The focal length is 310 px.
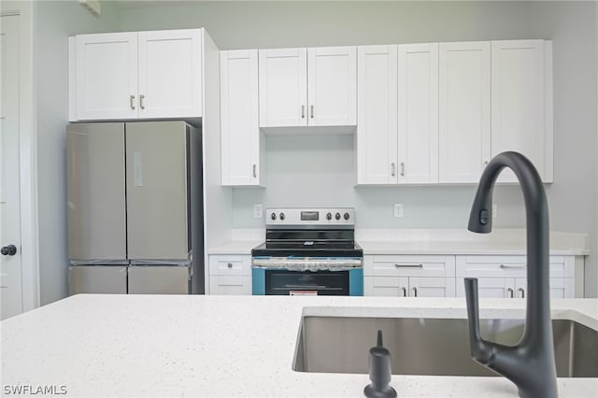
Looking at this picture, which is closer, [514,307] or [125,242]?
[514,307]

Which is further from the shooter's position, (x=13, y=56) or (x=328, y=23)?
(x=328, y=23)

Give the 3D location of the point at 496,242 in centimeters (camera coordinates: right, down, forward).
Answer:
(167, 37, 262)

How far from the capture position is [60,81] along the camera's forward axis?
220 cm

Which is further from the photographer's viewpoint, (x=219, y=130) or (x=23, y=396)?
(x=219, y=130)

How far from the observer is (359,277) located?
7.07 feet

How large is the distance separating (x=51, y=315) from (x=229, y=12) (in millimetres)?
2816

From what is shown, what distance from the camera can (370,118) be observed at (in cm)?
247

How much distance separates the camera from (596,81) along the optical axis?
79.0 inches

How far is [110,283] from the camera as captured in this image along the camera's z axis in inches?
83.8

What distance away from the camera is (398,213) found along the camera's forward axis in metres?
2.76

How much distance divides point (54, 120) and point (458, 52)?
118 inches

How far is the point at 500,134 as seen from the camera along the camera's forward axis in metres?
2.40

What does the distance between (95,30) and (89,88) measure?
647mm

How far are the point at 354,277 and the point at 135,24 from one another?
9.74 ft

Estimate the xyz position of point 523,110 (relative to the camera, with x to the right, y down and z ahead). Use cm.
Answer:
(172, -68, 239)

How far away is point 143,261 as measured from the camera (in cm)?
213

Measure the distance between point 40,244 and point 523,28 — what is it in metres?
4.06

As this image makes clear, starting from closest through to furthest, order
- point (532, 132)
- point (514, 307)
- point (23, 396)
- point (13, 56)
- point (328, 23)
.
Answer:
point (23, 396), point (514, 307), point (13, 56), point (532, 132), point (328, 23)

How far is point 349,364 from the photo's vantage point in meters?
0.92

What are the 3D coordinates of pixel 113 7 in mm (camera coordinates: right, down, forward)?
(-1653, -1703, 2775)

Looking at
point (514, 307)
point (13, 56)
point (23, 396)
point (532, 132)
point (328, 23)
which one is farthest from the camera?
point (328, 23)

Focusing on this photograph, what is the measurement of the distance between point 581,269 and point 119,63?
11.7 ft
